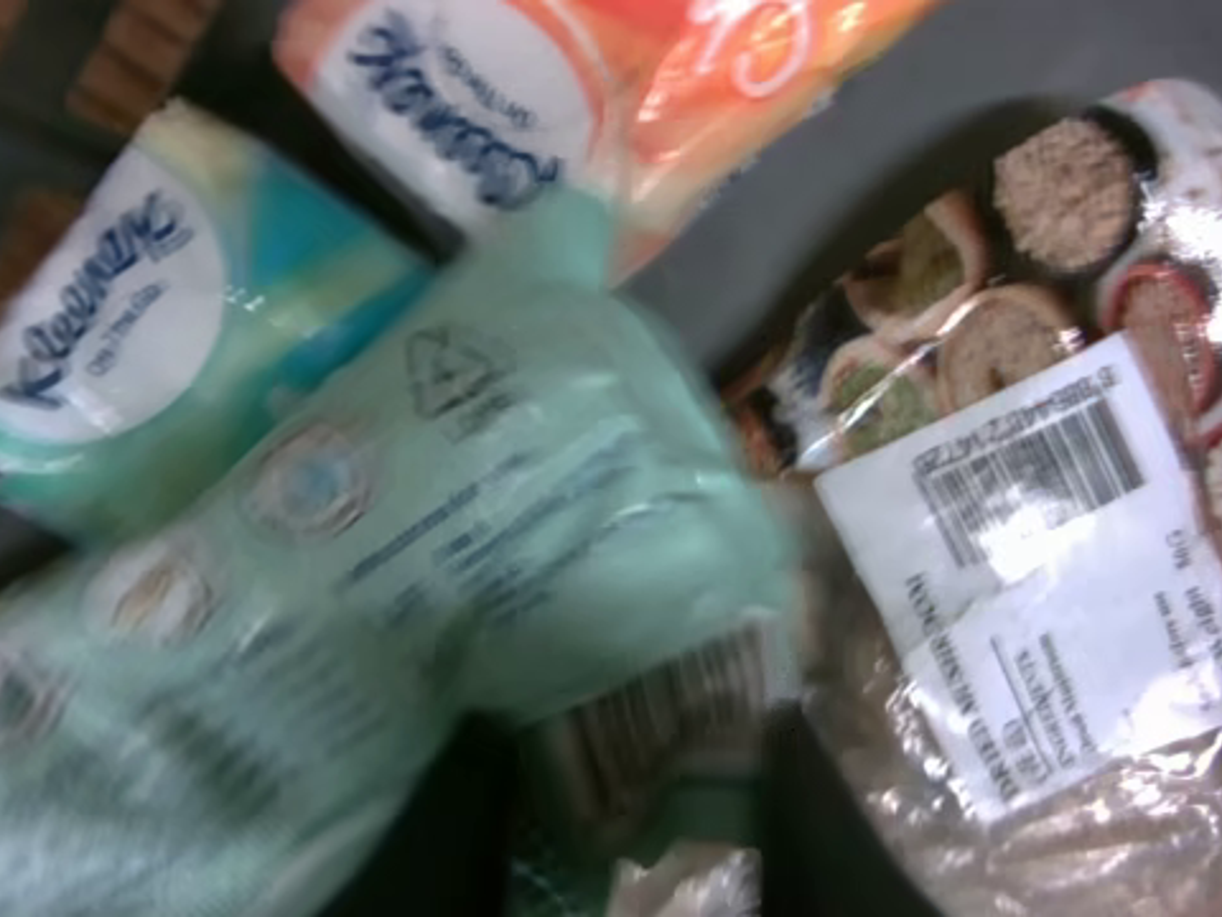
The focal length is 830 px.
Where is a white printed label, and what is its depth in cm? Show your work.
Pixel: (1032, 548)
Edges: (969, 408), (1128, 755)
Size in pixels = sqrt((1128 - 969)**2 + (755 - 408)**2) = 382 px
Real size ~ 4.7 cm
Distance = focal length * real size / size in pixels = 830 * 4.7 / 382 = 10.2 cm
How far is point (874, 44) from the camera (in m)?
0.103
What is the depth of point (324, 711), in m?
0.083
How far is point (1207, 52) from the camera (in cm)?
11.8
